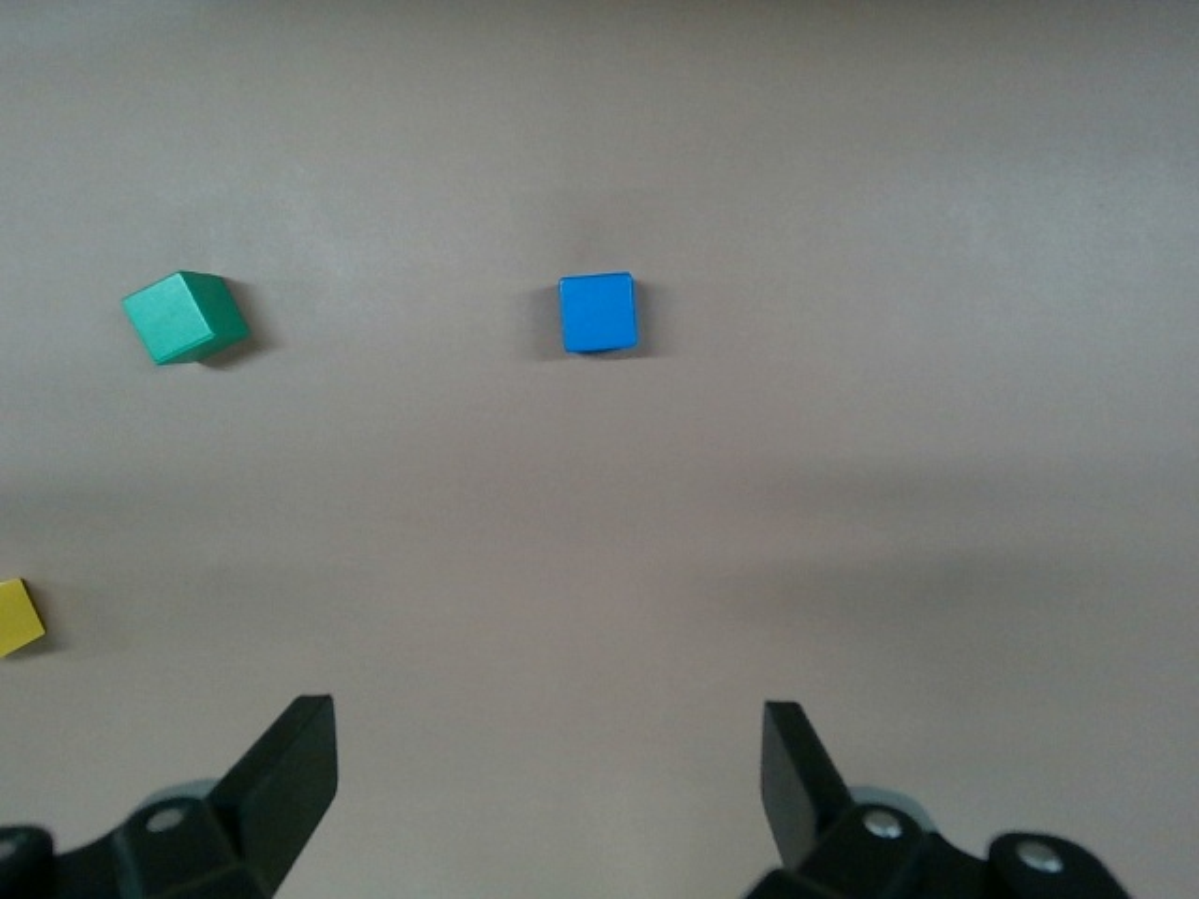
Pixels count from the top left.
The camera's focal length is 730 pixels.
the block at (184, 317), width
I need it in millimeters. approximately 64 mm
